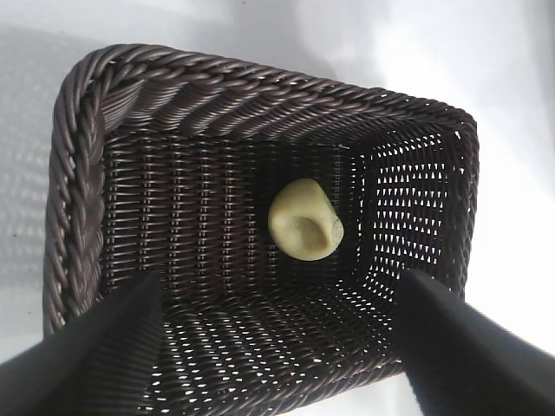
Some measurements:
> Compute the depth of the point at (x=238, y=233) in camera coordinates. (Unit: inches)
It's 12.6 in away.
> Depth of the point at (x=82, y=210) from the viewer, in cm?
Approximately 18.5 cm.
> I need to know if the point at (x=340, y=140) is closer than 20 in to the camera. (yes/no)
Yes.
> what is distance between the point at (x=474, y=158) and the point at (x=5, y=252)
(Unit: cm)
They're about 30.0 cm apart.
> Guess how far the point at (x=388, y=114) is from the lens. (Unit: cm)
Somewhere near 26.2 cm.
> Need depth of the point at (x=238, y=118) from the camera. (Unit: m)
Looks like 0.262 m.
